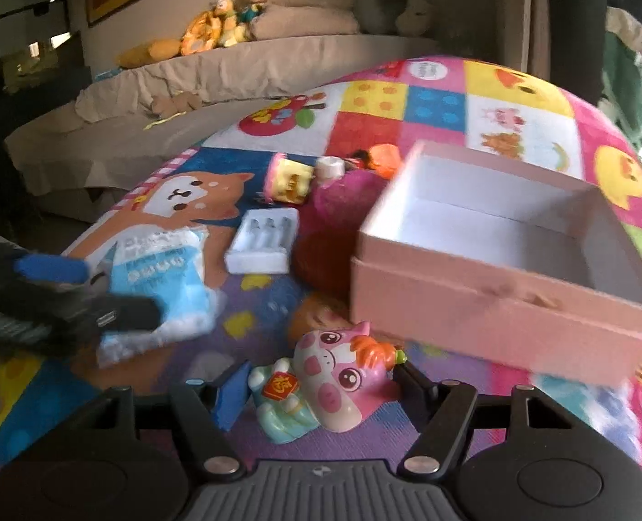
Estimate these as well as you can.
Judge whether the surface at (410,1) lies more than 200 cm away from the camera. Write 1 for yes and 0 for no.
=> 0
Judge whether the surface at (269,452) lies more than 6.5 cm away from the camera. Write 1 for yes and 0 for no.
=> 1
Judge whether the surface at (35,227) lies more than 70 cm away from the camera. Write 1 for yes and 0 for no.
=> 1
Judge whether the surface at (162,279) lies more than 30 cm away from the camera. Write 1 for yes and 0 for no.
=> 0
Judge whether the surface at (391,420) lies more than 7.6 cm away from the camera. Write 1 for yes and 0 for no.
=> 1
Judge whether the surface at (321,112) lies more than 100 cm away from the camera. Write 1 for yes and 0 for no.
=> 0
